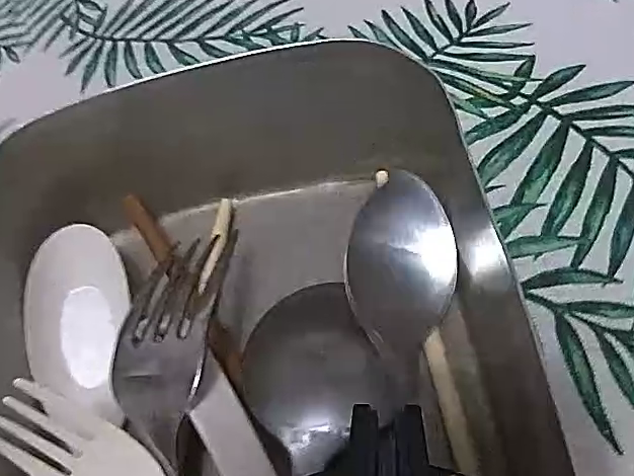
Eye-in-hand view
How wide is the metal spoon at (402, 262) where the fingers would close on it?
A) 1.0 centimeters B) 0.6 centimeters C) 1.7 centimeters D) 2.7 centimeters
D
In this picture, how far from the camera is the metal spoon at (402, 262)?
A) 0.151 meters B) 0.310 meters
A
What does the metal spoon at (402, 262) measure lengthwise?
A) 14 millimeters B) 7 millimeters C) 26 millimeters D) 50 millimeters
D
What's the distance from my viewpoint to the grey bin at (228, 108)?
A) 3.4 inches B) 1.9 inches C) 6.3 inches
C
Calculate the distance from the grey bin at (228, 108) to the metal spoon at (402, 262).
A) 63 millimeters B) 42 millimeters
A
